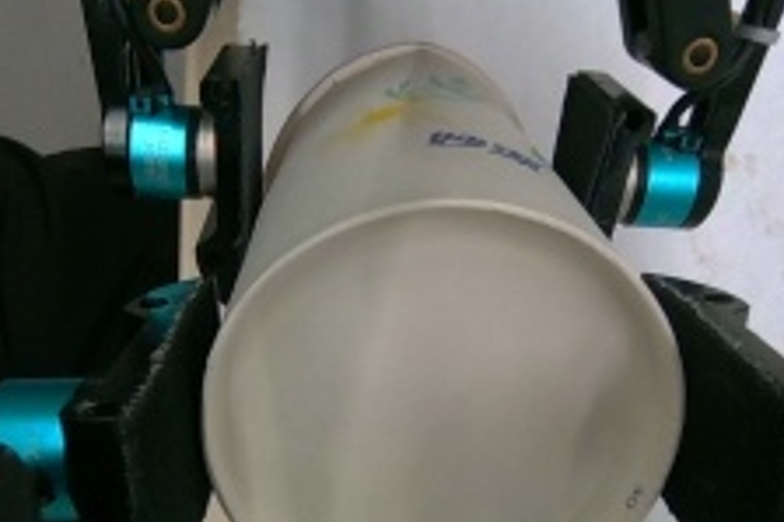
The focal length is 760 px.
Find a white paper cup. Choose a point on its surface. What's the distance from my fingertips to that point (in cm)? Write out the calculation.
Where the fingertips would meet: pixel (427, 418), depth ≈ 11.2 cm
White paper cup: pixel (442, 390), depth ≈ 8.2 cm
Forward = object depth - fingertip depth = 8.2 - 11.2 = -3.0 cm
Right of the fingertips ≈ -0.1 cm
Down from the fingertips ≈ -0.5 cm
Straight-line distance = sqrt(forward^2 + right^2 + down^2) = sqrt((-3.0)^2 + (-0.1)^2 + (-0.5)^2) = 3.0 cm
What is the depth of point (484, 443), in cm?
8.4
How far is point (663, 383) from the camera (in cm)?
8.2
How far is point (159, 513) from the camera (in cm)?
7.7
